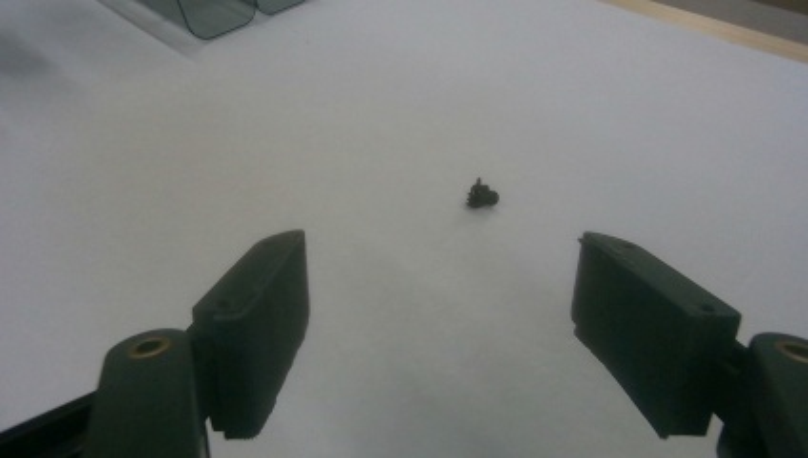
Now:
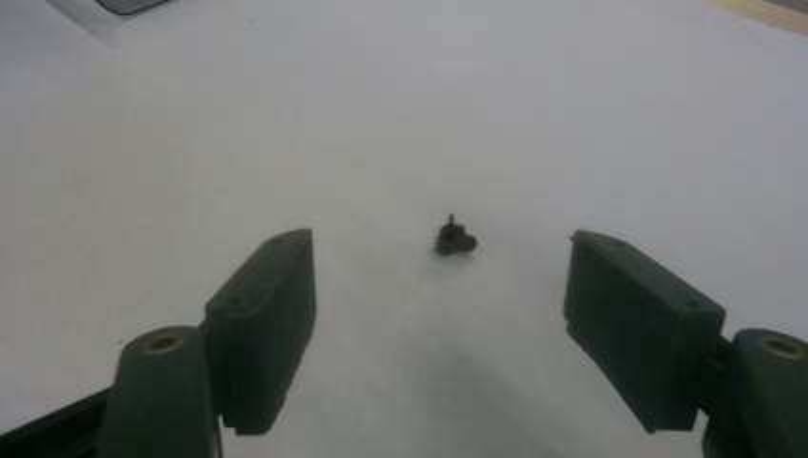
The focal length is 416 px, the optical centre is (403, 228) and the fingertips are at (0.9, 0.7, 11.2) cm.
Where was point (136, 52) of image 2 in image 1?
[218, 67]
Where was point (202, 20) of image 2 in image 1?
[267, 42]
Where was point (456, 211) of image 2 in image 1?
[481, 176]
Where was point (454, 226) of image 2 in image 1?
[481, 185]
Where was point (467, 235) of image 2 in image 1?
[492, 192]
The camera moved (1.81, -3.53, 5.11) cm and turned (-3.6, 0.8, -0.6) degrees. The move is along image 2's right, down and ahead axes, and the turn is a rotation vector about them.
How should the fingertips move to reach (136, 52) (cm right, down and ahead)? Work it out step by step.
In image 1: (218, 67)
Lens distortion: small
With the camera's turn undone = (218, 67) rotated by (3.6, -0.8, 0.6) degrees = (208, 33)
Parallax in x = 208 - 136 = 72 px
Pixels from centre = 208 - 403 = -195 px
Depth = (focal length * move right - pixels from centre * move ahead) / parallax = (416 * 1.81 - (-195) * 5.11) / 72 = (752.96 - (-996.45)) / 72 = 1749.41 / 72 = 24.3 cm
Right of the camera ~ -15.8 cm
Down from the camera ~ -10.4 cm
From the fingertips = (right, down, depth) - fingertips = (-15.8, -10.4, 24.3) - (0.9, 0.7, 11.2) = (-16.7, -11.1, 13.1) cm
Between the fingers? no
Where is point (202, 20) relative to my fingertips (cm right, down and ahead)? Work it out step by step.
In image 1: (267, 42)
Lens distortion: small
With the camera's turn undone = (267, 42) rotated by (3.6, -0.8, 0.6) degrees = (258, 7)
Parallax in x = 258 - 202 = 56 px
Pixels from centre = 258 - 403 = -145 px
Depth = (focal length * move right - pixels from centre * move ahead) / parallax = (416 * 1.81 - (-145) * 5.11) / 56 = (752.96 - (-740.95)) / 56 = 1493.91 / 56 = 26.7 cm
Right of the camera ~ -13.0 cm
Down from the camera ~ -13.6 cm
From the fingertips = (right, down, depth) - fingertips = (-13.0, -13.6, 26.7) - (0.9, 0.7, 11.2) = (-13.9, -14.3, 15.5) cm
Between the fingers? no
